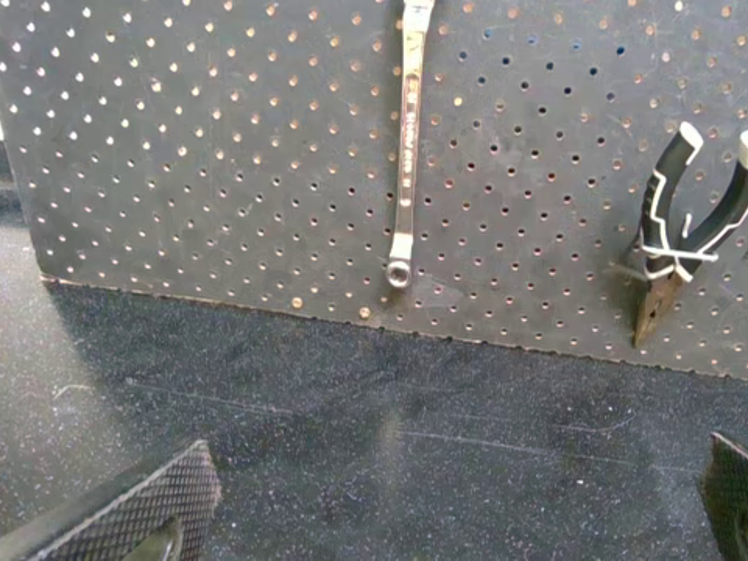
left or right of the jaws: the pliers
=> Right.
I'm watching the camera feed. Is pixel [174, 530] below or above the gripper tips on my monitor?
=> Below.
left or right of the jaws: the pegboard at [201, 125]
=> Left.
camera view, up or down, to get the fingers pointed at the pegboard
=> Up.
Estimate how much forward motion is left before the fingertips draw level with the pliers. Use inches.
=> About 8.4 in.
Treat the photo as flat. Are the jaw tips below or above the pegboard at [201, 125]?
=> Below.
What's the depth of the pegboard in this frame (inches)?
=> About 13.0 in.
